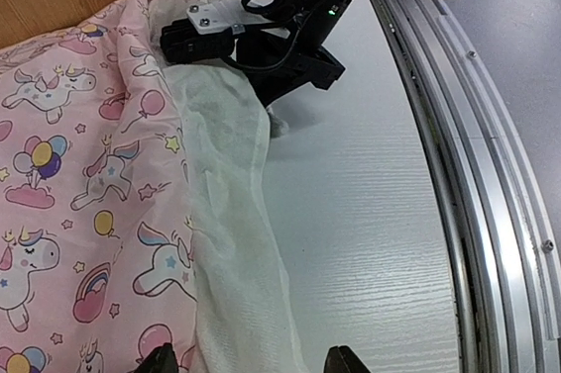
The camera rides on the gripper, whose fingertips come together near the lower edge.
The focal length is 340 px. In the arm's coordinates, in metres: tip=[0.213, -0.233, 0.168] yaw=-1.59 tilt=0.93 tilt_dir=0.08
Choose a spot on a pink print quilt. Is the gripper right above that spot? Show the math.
Pink print quilt: pixel (70, 280)
Spot straight below the gripper: (270, 362)
Error right in the image ≈ -0.104 m
Error up in the image ≈ 0.035 m
Image right, in the arm's axes = (cos(yaw), sin(yaw)) = (cos(-1.59), sin(-1.59)) = (-0.019, -1.000)
Image up, in the arm's axes = (-sin(yaw), cos(yaw)) = (1.000, -0.019)
Move = error right · image right + error up · image up = -0.104 · (-0.019, -1.000) + 0.035 · (1.000, -0.019) = (0.037, 0.103) m
Target = tip + move = (0.213, -0.233) + (0.037, 0.103) = (0.250, -0.130) m
Distance to move = √(0.037² + 0.103²) = 0.109 m
Lined up (within 0.02 m)? 0.109 ≥ 0.02, so no
